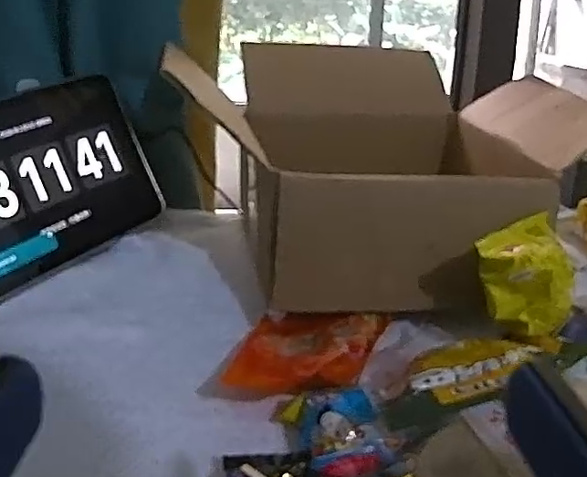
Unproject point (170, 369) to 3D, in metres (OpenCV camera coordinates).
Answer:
(-0.091, 0.098, 0.402)

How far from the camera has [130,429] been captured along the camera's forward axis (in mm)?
344

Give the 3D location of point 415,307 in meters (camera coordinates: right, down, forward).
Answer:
(0.101, 0.058, 0.452)

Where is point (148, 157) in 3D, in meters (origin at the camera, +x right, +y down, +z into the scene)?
(-0.167, -0.093, 0.625)

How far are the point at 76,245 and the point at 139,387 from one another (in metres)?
0.20

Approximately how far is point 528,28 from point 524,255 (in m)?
2.21

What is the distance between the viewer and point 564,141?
0.51m

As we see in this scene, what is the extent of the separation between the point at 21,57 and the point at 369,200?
37.8 cm

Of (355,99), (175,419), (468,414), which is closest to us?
(468,414)

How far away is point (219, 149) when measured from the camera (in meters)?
0.76

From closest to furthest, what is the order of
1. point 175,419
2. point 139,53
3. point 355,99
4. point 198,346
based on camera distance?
point 175,419
point 198,346
point 139,53
point 355,99

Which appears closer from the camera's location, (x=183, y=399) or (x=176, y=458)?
(x=176, y=458)

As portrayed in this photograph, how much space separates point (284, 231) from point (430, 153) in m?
0.34

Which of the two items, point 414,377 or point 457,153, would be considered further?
point 457,153

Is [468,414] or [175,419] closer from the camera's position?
[468,414]

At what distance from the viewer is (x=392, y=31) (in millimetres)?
2120

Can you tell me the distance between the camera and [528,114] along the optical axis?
0.58m

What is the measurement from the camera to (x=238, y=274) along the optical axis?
537mm

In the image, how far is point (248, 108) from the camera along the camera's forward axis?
2.061 feet

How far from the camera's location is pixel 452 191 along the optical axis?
44.3 centimetres

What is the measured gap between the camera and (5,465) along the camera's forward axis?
0.09 metres

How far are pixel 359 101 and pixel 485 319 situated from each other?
31.5 centimetres

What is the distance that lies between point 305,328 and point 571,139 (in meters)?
0.32
